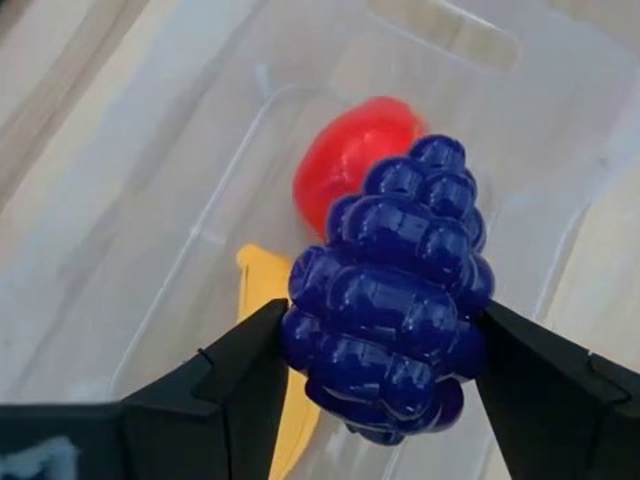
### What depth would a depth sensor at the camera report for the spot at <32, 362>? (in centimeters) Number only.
18.1

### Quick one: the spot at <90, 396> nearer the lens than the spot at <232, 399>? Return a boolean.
False

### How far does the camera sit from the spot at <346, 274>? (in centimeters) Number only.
8.4

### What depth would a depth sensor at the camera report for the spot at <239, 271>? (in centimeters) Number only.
19.2

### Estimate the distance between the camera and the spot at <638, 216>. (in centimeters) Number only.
20.5

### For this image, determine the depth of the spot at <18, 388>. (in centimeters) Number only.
17.9

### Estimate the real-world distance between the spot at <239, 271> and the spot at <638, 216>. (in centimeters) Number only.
19.3

